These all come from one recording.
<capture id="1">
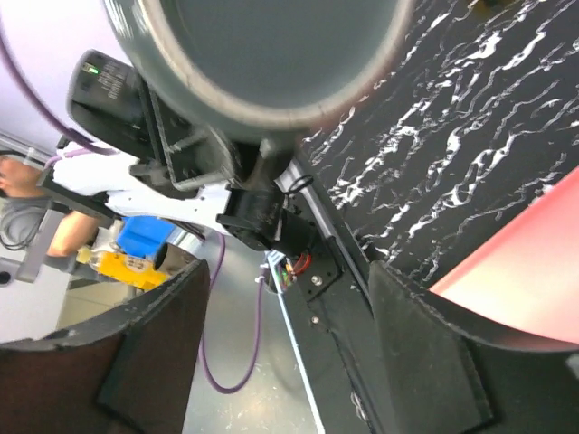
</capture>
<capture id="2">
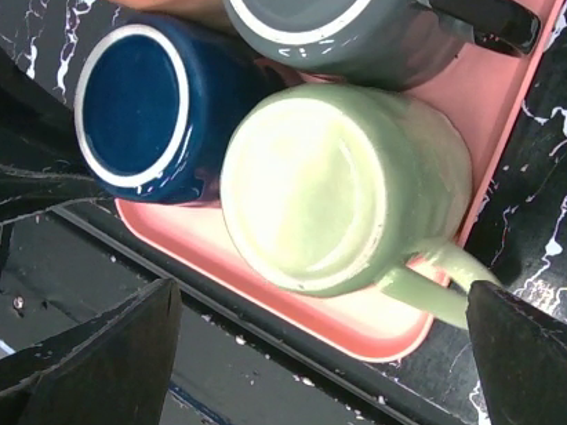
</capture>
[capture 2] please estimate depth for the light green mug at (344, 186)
approximately 0.190 m

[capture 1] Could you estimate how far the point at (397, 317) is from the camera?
approximately 0.111 m

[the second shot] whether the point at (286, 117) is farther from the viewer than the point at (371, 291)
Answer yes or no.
no

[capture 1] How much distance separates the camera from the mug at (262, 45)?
approximately 0.093 m

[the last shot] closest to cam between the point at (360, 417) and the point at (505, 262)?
the point at (505, 262)

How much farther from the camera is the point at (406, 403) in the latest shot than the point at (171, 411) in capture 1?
0.184 m

